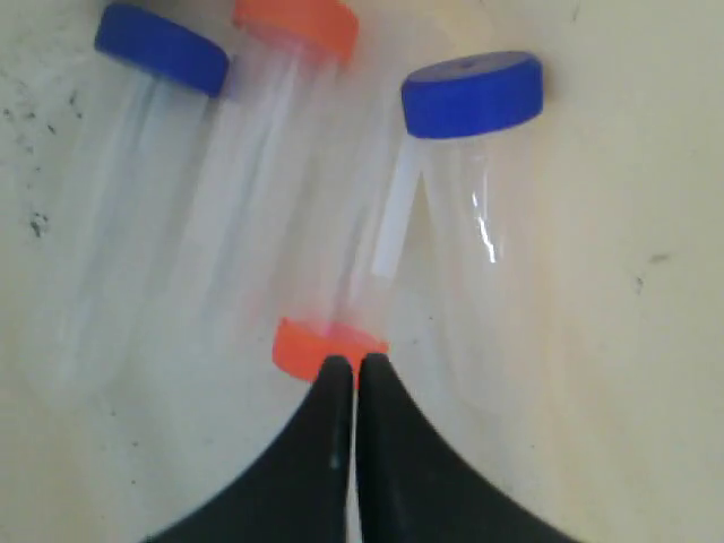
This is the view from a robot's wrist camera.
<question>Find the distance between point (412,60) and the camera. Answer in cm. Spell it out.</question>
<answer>seventeen centimetres</answer>
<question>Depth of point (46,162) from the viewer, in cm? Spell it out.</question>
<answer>seventeen centimetres</answer>
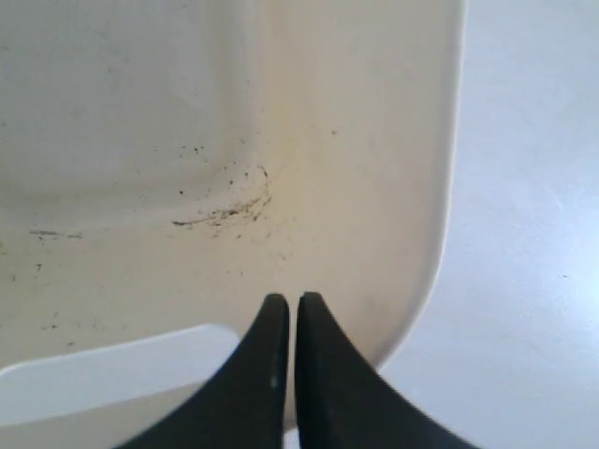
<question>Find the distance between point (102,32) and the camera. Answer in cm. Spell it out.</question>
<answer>twenty-one centimetres</answer>
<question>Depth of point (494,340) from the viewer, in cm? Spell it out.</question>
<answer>thirty-four centimetres</answer>
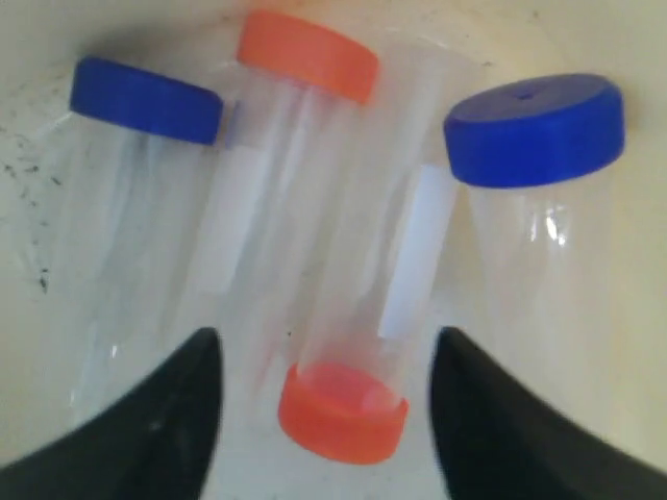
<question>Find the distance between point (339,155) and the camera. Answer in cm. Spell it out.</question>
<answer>thirteen centimetres</answer>
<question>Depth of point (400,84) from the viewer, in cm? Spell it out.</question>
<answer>thirteen centimetres</answer>
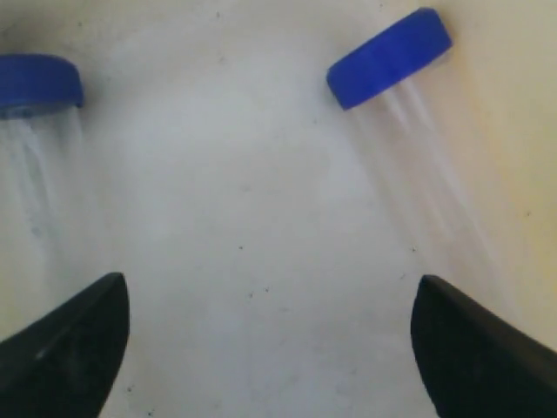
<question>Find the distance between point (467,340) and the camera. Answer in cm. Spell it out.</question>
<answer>nine centimetres</answer>
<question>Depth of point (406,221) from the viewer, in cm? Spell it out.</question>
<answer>fifteen centimetres</answer>
